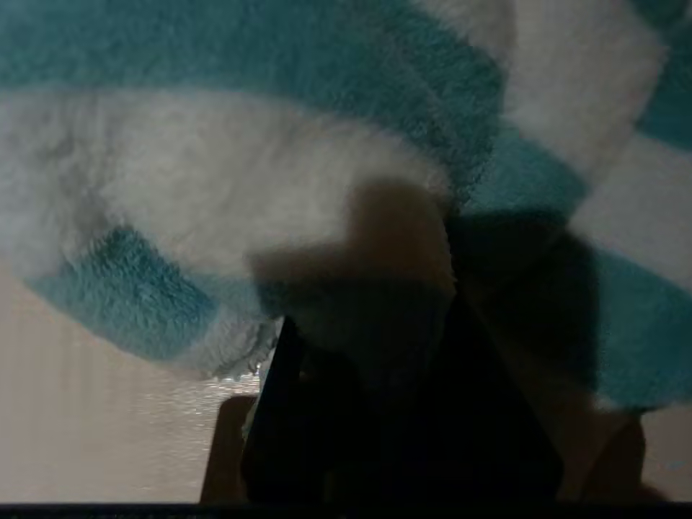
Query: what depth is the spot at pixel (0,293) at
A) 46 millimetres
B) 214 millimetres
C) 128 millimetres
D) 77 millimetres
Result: C
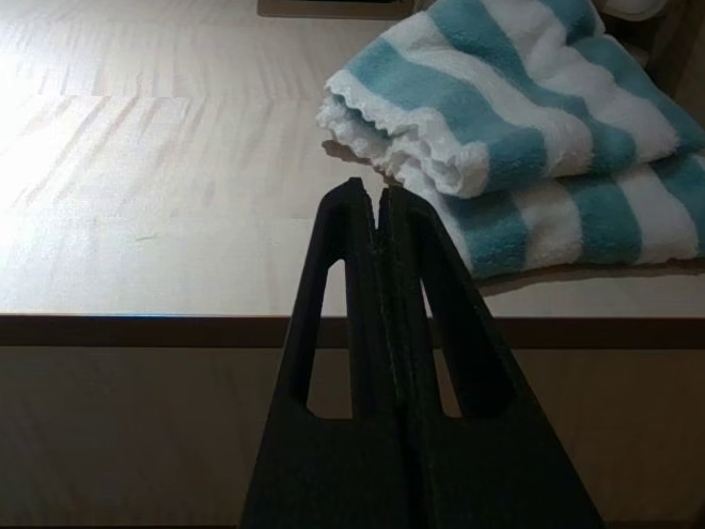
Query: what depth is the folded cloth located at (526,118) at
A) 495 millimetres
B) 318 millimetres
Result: B
